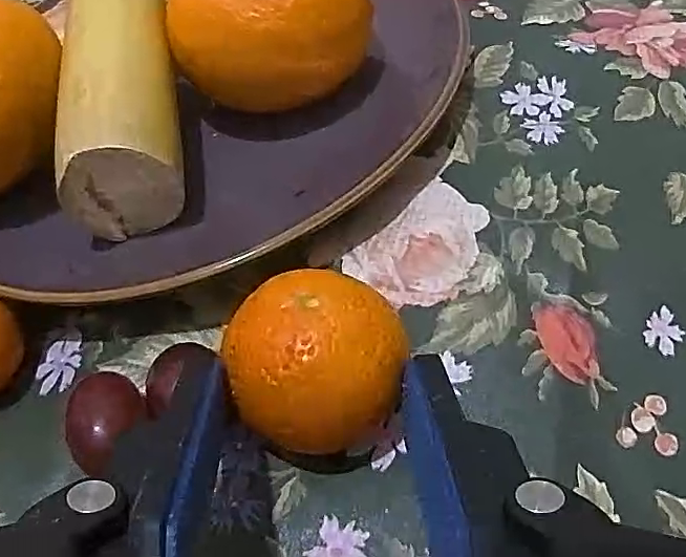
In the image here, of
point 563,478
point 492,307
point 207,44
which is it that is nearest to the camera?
point 563,478

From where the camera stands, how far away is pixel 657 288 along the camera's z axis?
14.9 centimetres

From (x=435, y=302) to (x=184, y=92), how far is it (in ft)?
0.383

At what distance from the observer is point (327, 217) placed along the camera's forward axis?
0.148 metres

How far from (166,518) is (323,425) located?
4.4cm

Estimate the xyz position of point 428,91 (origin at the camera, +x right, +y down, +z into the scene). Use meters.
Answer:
(0.024, -0.051, 0.172)

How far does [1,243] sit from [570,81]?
0.177 m

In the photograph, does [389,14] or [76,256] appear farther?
[389,14]

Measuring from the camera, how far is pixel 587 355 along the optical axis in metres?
0.142

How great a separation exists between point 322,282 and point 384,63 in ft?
0.324

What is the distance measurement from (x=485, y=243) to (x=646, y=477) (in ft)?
0.225

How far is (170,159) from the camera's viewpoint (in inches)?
6.10

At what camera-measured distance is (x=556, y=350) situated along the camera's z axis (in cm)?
14.3

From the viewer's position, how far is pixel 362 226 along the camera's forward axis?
0.163 m

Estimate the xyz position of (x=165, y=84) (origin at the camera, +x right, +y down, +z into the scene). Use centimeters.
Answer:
(-4.8, -5.2, 16.6)

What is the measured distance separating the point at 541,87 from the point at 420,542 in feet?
0.442

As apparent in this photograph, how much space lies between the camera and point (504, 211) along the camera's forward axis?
0.529 ft

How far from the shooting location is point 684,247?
0.508 feet

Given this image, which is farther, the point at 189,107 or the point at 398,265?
the point at 189,107

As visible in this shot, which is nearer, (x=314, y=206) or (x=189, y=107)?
(x=314, y=206)

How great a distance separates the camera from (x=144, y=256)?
0.161 m

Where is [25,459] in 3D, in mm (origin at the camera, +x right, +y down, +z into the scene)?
(-77, 46, 142)

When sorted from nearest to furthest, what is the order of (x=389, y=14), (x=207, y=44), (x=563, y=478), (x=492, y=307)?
(x=563, y=478) < (x=492, y=307) < (x=207, y=44) < (x=389, y=14)
